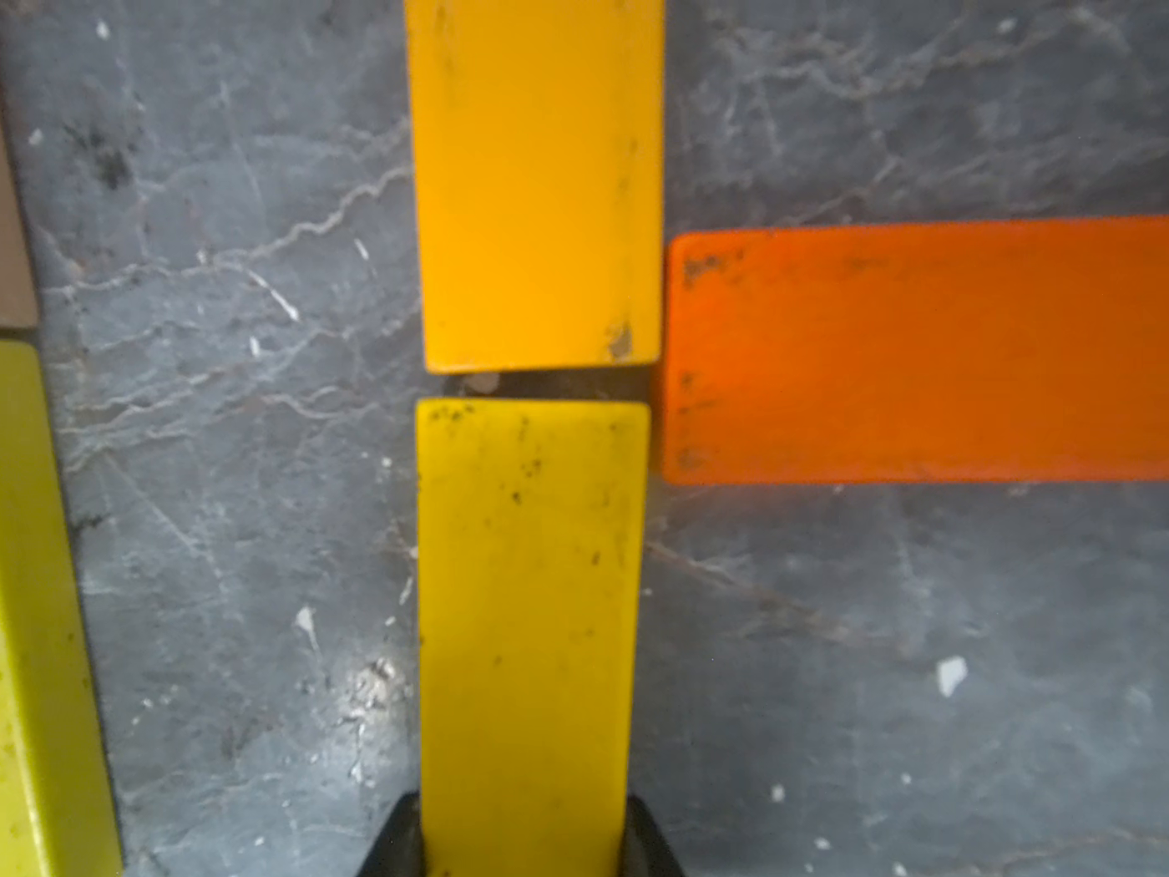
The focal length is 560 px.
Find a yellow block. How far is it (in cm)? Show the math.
Location: (513, 788)
Edges: (421, 701), (630, 701)
Size in pixels = 630 − 421 = 209 px
Real size ≈ 2.8 cm
Distance = focal length × real size ÷ size in pixels = 560 × 2.8 ÷ 209 = 7.5 cm
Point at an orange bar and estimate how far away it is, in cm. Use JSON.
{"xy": [1065, 349], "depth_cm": 6.8}
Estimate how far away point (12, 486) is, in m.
0.08
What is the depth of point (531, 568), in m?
0.07
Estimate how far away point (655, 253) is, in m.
0.07
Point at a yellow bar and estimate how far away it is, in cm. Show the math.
Location: (535, 78)
Edges: (416, 186), (662, 186)
Size in pixels = 662 − 416 = 246 px
Real size ≈ 2.8 cm
Distance = focal length × real size ÷ size in pixels = 560 × 2.8 ÷ 246 = 6.4 cm
